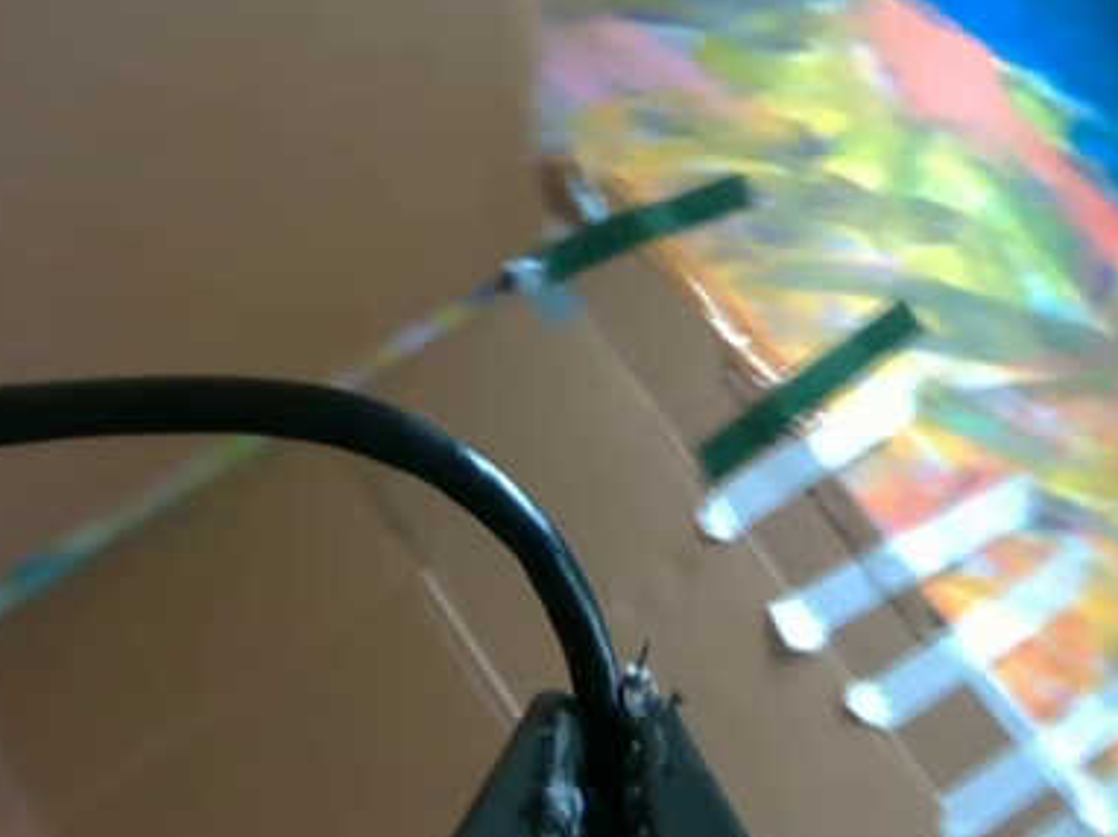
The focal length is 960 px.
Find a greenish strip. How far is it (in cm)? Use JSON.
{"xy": [894, 329], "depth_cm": 110.1}
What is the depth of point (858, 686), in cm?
99.2
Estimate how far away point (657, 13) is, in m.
1.198
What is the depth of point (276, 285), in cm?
78.8
